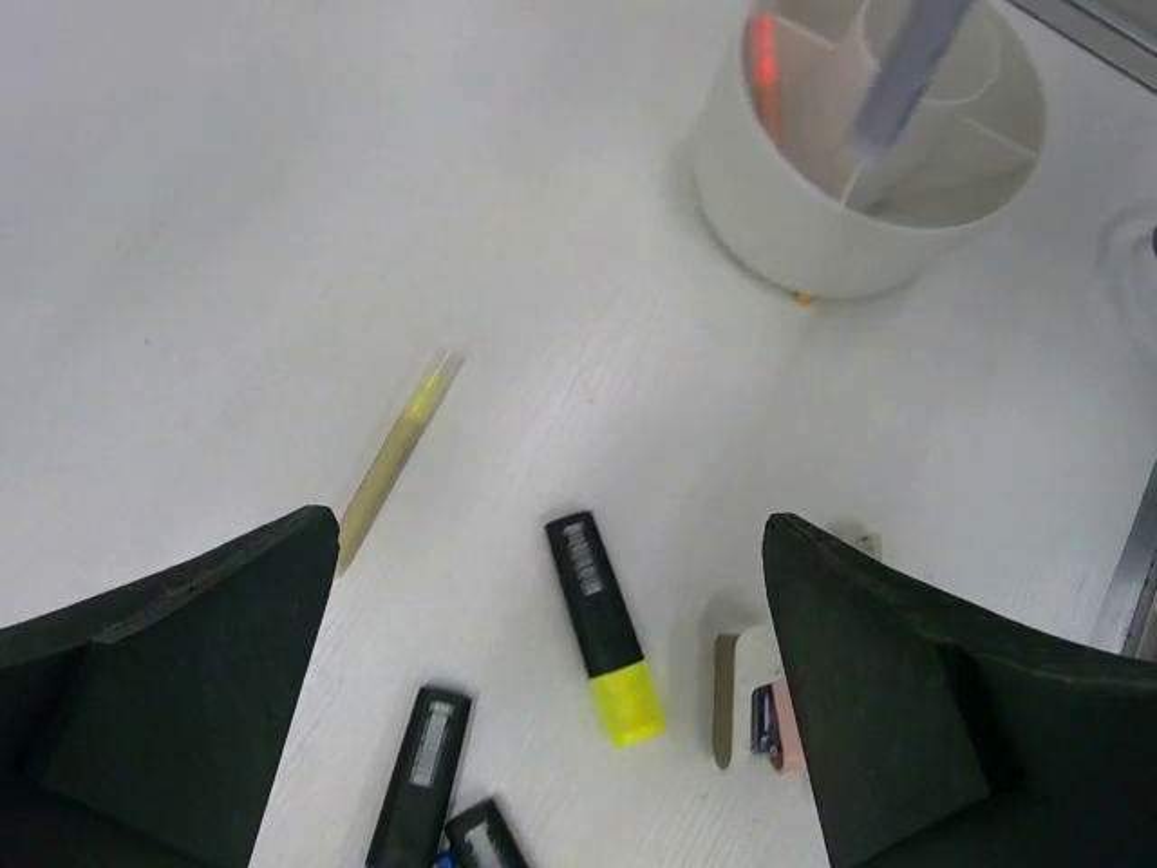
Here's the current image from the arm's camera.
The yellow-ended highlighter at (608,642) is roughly 0.025 m across.
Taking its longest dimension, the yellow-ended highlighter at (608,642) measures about 0.103 m.
